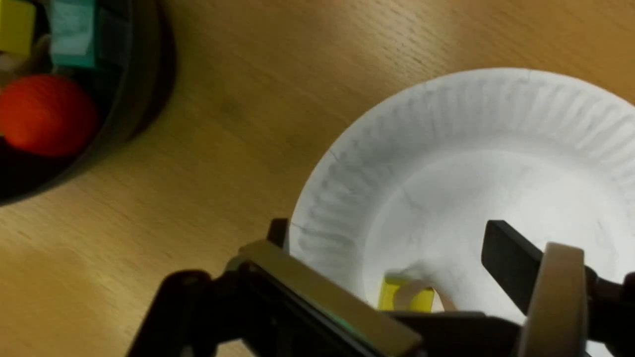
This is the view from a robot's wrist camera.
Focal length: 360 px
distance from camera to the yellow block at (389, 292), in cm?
21.7cm.

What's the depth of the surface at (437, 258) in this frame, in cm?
21.4cm.

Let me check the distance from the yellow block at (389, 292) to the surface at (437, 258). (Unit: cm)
3.5cm.

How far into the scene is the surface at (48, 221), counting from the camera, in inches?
9.3in.

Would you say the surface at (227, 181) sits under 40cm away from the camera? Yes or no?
Yes.

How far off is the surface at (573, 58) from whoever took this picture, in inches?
7.8in.

